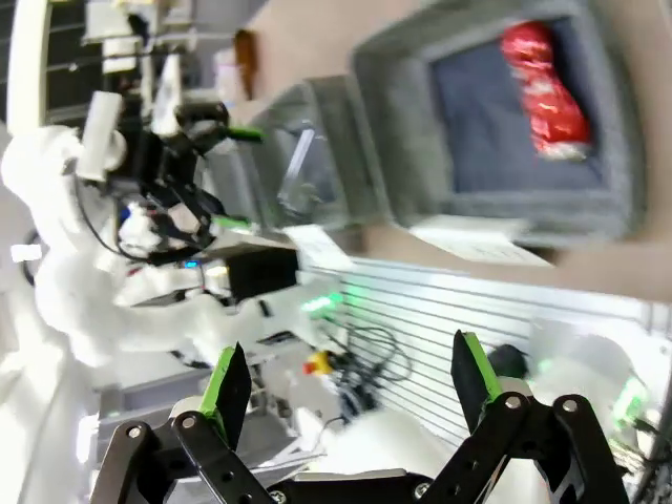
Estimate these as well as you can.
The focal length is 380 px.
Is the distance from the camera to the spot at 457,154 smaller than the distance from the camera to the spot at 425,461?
No.

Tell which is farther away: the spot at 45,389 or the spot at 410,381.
The spot at 45,389.

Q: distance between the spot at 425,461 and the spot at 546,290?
13.8 inches.

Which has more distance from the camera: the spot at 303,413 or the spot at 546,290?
The spot at 303,413.

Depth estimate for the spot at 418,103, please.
17.2 inches.

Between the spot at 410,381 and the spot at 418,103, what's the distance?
25.4 inches.

